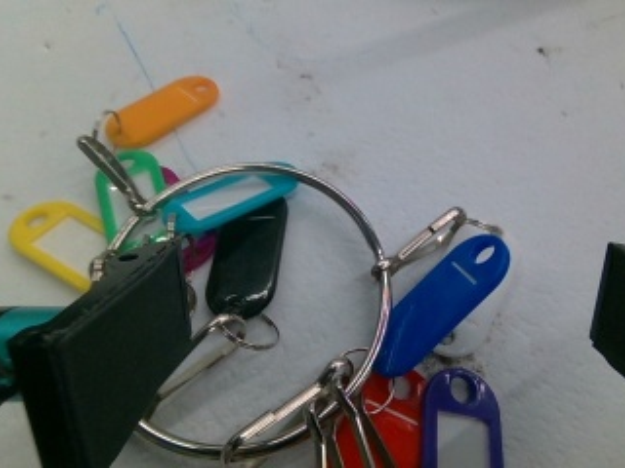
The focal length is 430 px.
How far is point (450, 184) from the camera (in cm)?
15.6
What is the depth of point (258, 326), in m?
0.123
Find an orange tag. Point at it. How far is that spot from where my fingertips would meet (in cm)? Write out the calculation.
Where the fingertips would meet: pixel (383, 262), depth ≈ 11.4 cm
Orange tag: pixel (157, 114), depth ≈ 16.4 cm
Ahead = object depth - fingertip depth = 16.4 - 11.4 = 5.0 cm
Right of the fingertips ≈ -8.4 cm
Down from the fingertips ≈ -5.4 cm
Straight-line distance = sqrt(ahead^2 + right^2 + down^2) = sqrt(5.0^2 + (-8.4)^2 + (-5.4)^2) = 11.2 cm
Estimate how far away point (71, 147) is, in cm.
15.9
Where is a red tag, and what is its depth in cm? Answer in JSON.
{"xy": [397, 422], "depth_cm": 10.7}
